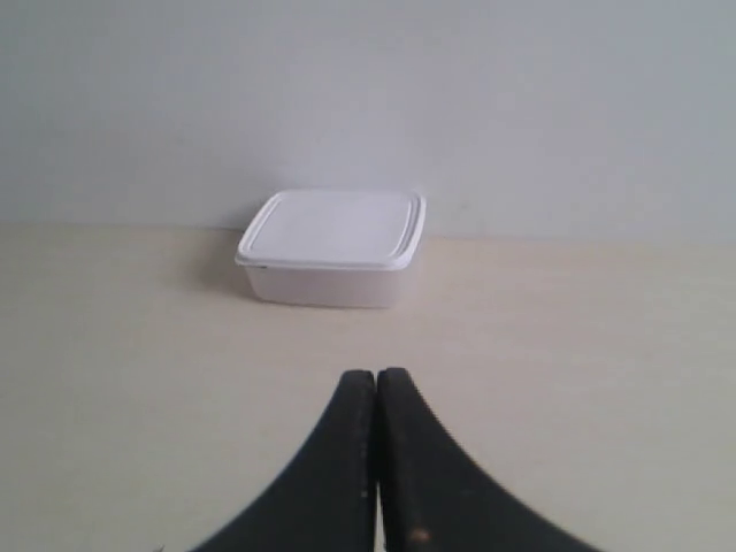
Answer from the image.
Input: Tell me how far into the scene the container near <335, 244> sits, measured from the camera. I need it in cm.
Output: About 57.2 cm from the camera.
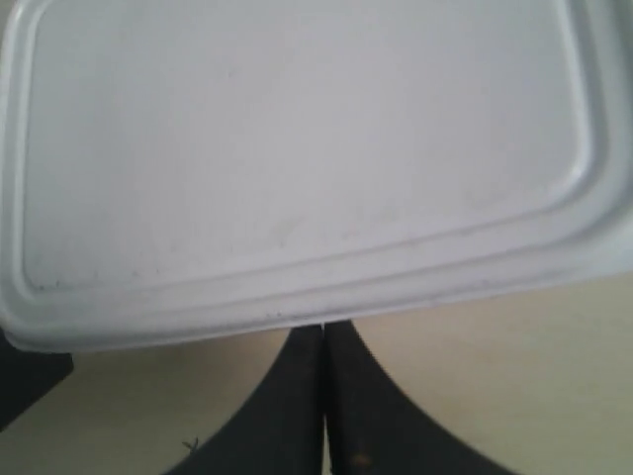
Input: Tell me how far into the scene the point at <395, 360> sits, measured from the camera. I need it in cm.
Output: About 16.6 cm from the camera.
